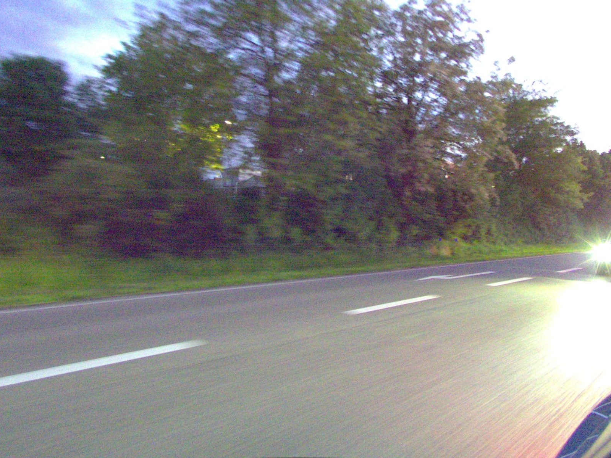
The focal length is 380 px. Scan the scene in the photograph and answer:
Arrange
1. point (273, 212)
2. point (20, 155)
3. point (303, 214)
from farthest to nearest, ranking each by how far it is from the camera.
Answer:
point (20, 155), point (303, 214), point (273, 212)

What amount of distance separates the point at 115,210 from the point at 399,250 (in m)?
12.7

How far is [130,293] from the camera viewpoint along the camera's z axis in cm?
808

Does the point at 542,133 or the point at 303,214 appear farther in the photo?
the point at 542,133

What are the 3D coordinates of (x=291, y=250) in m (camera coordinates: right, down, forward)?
(-0.59, 0.84, 15.55)

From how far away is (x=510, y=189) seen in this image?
32.5 m

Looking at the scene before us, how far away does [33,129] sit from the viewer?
67.7 ft

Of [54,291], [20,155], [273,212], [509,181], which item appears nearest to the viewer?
[54,291]

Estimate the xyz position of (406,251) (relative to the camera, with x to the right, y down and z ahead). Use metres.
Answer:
(4.96, 1.06, 18.83)

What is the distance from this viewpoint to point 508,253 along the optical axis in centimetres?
2423

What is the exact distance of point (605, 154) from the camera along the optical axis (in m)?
61.0

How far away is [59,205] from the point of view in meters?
10.7

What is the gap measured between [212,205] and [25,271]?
581cm

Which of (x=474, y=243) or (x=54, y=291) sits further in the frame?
(x=474, y=243)

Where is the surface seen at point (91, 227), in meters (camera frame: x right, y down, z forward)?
(-5.84, -0.03, 10.21)

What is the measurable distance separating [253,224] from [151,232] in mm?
4173

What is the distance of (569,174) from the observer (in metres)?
33.2

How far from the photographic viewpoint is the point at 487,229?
89.6ft

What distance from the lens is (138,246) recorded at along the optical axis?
11.7 meters

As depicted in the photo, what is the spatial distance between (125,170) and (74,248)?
8.16 ft

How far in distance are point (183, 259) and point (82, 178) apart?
3.66m

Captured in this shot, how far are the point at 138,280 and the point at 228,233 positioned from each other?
401 cm

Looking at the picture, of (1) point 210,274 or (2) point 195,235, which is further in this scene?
(2) point 195,235
